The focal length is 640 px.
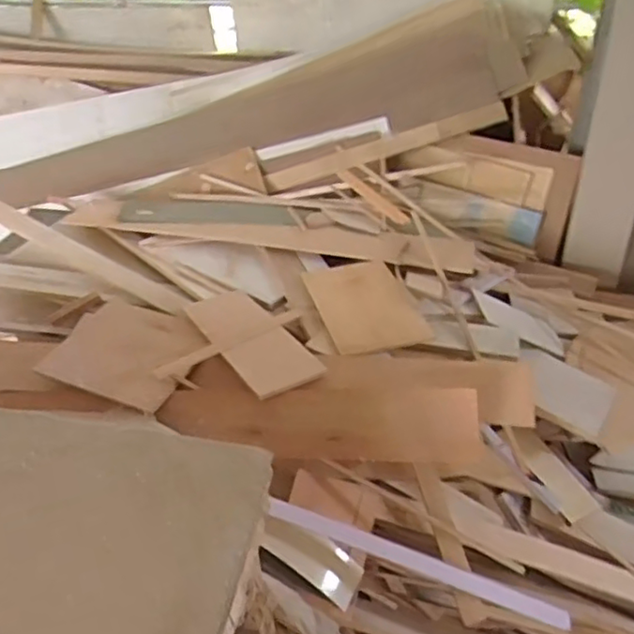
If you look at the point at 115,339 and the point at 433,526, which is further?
the point at 115,339

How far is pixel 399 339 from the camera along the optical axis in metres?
1.295

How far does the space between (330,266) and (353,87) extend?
0.766 metres

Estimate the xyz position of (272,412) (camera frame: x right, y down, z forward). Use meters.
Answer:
(-0.083, 0.177, 1.199)

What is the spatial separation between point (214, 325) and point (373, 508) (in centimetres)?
49.9

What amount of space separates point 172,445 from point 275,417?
1.202 ft

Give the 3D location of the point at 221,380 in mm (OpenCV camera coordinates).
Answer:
(-185, 123, 1250)

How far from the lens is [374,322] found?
136.1 centimetres

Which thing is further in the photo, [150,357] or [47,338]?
[47,338]

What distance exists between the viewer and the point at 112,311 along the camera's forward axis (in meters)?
1.484

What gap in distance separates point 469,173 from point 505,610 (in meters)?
1.280

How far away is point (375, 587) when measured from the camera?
4.128 ft

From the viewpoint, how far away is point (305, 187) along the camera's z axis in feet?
6.249

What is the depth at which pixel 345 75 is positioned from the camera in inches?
81.00

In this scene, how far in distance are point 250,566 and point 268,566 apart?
0.704ft

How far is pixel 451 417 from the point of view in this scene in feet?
3.784

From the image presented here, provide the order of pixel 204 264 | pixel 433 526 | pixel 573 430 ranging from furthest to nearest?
1. pixel 204 264
2. pixel 573 430
3. pixel 433 526

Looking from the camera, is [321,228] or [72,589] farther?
[321,228]

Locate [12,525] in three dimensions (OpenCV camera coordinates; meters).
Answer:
(-0.372, 0.255, 0.787)

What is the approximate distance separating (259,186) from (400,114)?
0.490m

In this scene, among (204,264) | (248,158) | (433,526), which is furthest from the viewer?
(248,158)

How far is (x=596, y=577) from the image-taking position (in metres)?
1.270

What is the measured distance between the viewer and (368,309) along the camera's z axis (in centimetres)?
140.6
